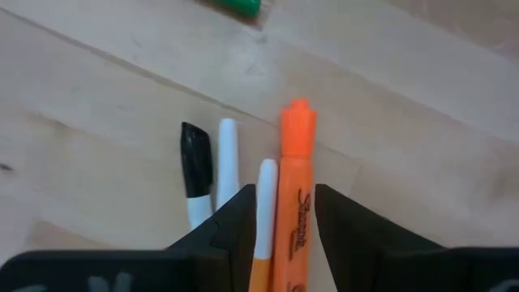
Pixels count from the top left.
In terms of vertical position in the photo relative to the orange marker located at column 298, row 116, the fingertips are further down.
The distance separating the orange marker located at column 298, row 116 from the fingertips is 0.041 metres.
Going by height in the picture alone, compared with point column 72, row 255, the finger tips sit higher.
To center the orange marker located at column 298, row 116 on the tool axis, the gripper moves 0.008 metres right and 0.024 metres up.
